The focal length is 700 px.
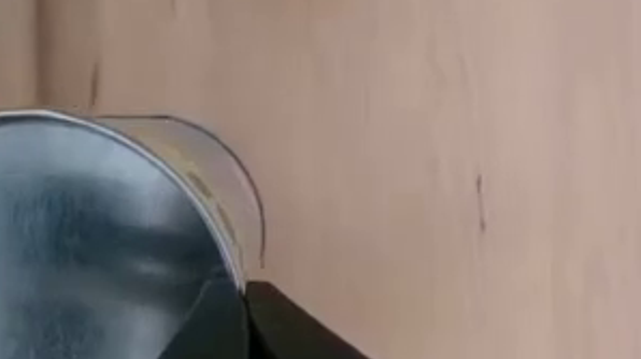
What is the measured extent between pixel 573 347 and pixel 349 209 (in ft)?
0.340

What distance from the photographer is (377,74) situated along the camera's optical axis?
31.0 cm

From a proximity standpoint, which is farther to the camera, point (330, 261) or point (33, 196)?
point (330, 261)

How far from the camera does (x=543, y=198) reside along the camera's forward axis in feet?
1.004

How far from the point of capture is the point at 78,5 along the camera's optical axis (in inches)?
12.28

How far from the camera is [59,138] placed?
0.105m

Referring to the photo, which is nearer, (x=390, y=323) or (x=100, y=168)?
(x=100, y=168)

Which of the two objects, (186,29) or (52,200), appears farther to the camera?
(186,29)

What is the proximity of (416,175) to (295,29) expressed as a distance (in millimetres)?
82

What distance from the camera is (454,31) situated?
311 millimetres

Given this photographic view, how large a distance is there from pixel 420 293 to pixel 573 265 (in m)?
0.061

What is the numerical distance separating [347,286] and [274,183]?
54 mm

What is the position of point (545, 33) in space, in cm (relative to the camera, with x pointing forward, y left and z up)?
(31.2, -9.0, 6.0)

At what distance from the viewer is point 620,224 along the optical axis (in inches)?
12.02

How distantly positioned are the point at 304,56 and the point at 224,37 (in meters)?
0.036

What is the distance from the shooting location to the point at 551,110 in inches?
12.16

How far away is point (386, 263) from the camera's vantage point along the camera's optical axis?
0.303 meters

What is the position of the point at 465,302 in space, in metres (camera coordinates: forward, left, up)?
(0.302, -0.058, -0.051)

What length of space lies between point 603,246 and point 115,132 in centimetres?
24.8

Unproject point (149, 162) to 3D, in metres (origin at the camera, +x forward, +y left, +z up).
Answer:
(0.106, 0.027, 0.003)

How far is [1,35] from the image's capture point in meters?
0.265
